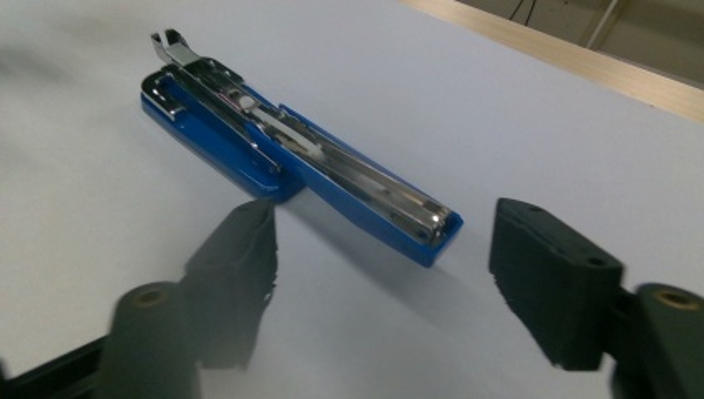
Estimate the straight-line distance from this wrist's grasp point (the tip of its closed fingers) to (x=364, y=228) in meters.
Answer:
0.05

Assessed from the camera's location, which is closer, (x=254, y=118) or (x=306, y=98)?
(x=254, y=118)

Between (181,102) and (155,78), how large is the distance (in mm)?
31

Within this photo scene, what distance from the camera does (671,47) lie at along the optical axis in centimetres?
107.7

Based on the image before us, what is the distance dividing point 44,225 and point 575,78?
358mm

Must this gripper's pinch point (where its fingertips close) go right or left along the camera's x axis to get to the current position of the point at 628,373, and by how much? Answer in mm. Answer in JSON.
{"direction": "right", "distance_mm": 40}

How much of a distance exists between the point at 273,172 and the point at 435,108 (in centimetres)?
12.6

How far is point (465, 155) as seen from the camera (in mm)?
219

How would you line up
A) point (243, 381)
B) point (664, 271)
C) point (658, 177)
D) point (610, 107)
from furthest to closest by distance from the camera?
point (610, 107)
point (658, 177)
point (664, 271)
point (243, 381)

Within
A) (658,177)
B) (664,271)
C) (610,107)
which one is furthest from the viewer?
(610,107)

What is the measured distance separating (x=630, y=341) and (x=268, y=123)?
16.2cm

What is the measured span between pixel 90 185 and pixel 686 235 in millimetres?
316

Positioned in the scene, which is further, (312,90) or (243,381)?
(312,90)

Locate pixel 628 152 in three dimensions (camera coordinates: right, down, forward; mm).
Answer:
(176, -30, 228)

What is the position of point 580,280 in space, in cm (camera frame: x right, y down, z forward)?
(4.3, 1.5, 6.7)

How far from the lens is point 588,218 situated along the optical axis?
0.630ft

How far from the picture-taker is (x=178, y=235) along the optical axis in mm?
175

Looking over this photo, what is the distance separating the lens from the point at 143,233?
0.17 m

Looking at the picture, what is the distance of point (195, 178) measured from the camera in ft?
0.65

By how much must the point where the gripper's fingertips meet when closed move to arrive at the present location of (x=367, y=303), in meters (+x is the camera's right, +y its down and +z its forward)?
(-0.002, 0.039, 0.045)

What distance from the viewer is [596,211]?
0.20 m

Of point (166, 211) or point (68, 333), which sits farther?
point (166, 211)

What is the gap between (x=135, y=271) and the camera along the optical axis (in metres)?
0.16

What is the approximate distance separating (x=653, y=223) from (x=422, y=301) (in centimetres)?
13.8

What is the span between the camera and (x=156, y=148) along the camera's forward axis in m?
0.21

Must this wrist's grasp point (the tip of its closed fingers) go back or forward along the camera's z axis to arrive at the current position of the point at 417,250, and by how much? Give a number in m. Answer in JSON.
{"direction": "forward", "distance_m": 0.027}

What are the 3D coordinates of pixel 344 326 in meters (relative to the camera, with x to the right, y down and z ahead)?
(-0.003, 0.053, 0.150)
